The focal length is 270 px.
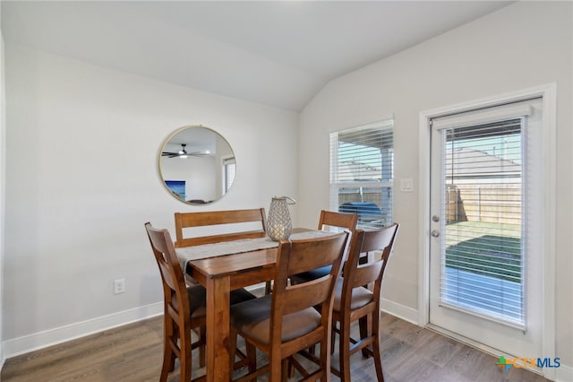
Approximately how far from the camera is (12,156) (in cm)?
197

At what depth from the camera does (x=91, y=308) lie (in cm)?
228

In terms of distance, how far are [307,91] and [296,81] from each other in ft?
0.83

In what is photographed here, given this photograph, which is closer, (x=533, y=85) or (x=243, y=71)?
(x=533, y=85)

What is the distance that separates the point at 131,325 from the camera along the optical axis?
2406 mm

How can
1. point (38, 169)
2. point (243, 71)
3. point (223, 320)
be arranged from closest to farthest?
1. point (223, 320)
2. point (38, 169)
3. point (243, 71)

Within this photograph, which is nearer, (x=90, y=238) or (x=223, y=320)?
(x=223, y=320)

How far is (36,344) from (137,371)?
951 millimetres

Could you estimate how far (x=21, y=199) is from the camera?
200cm

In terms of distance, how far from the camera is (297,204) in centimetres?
371

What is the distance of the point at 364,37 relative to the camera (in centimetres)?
236

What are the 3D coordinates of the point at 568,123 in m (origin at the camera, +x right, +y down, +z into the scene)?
(1.80, -0.43, 1.69)

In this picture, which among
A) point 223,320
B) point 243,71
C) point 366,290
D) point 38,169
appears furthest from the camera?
point 243,71

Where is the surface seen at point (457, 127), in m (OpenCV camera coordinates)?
(1.44, -0.53, 2.24)

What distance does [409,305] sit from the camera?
2.50m

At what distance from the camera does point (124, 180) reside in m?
2.43

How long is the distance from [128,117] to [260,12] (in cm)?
149

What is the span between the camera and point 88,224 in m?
2.27

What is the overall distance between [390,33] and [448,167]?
126 cm

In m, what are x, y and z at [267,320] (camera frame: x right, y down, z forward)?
(-0.10, 0.66, 1.36)

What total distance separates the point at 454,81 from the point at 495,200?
1.02 meters

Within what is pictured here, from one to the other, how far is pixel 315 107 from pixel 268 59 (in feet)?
3.13

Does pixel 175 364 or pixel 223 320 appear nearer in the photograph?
pixel 223 320
